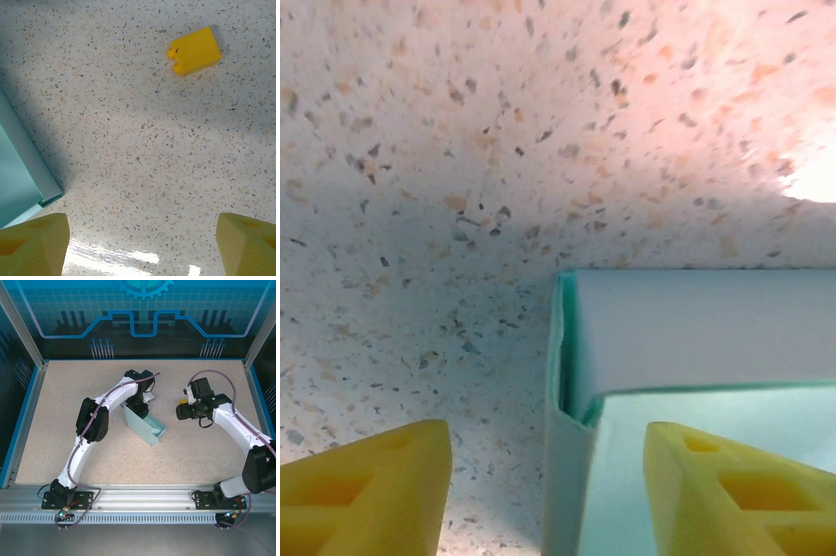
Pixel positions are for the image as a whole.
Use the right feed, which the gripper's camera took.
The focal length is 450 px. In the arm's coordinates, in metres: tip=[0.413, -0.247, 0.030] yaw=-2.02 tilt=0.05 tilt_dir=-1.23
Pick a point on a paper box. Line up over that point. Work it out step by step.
Paper box: at (726, 336)
Going straight down, the gripper lands at: (544, 387)
Offset right in the picture ~ 0.029 m
Offset up in the picture ~ 0.032 m
Picture right, in the arm's axes = (cos(yaw), sin(yaw)) = (cos(-2.02), sin(-2.02)) = (-0.434, -0.901)
Picture up, in the arm's axes = (-sin(yaw), cos(yaw)) = (0.901, -0.434)
Move = offset right * picture right + offset up * picture up = 0.029 * (-0.434, -0.901) + 0.032 * (0.901, -0.434) = (0.016, -0.040) m
Target = tip + move = (0.413, -0.247) + (0.016, -0.040) = (0.429, -0.287) m
Length of the move = sqrt(0.016**2 + (-0.040)**2) = 0.043 m
Lined up already (within 0.02 m)? 0.043 >= 0.02, so no
